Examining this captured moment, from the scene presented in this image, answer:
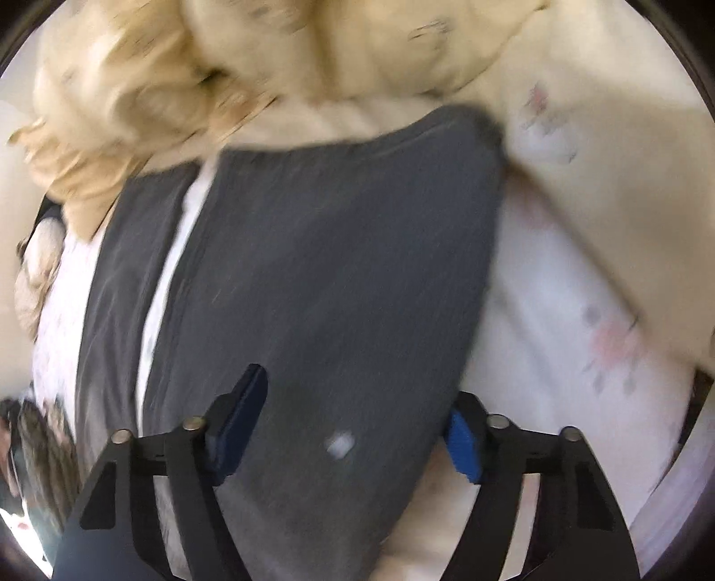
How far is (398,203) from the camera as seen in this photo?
0.141 m

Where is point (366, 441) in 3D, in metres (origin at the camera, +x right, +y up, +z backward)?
(0.009, -0.066, -0.115)

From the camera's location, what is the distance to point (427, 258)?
0.128m

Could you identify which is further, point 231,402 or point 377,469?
point 377,469

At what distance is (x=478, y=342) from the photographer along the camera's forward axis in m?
0.127

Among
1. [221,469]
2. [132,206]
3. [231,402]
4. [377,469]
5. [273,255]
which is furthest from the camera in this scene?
[132,206]

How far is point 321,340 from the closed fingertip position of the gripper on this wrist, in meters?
0.022

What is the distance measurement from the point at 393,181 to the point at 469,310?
0.083 meters

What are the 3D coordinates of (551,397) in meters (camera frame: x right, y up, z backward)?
(0.104, -0.050, -0.104)

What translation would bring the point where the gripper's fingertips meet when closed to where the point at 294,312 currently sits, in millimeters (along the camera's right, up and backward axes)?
(-29, 29, -19)

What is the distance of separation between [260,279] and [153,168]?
0.272 meters

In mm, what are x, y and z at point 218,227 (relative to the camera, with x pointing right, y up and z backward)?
(-101, 56, -196)

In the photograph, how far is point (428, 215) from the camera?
0.436 ft

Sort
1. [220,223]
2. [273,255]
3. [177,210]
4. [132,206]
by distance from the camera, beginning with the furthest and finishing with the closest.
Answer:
[132,206] > [177,210] > [220,223] > [273,255]

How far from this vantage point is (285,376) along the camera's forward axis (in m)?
0.140

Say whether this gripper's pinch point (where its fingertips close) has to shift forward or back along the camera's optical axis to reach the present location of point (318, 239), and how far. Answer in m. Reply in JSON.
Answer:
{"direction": "forward", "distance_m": 0.023}

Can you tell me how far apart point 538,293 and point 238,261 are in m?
0.183

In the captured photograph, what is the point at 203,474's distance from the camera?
5.4 cm

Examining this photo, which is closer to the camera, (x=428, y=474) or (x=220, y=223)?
(x=428, y=474)

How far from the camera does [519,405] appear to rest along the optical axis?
0.111 meters

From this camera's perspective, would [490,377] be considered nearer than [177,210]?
Yes

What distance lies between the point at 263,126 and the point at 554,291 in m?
0.260

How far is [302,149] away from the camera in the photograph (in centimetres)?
18.3

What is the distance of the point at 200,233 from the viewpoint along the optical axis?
0.658 ft

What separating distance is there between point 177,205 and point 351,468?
27.7 centimetres

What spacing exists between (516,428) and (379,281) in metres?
0.091

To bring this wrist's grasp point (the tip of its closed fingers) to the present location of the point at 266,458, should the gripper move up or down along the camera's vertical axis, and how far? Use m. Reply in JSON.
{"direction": "down", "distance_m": 0.054}
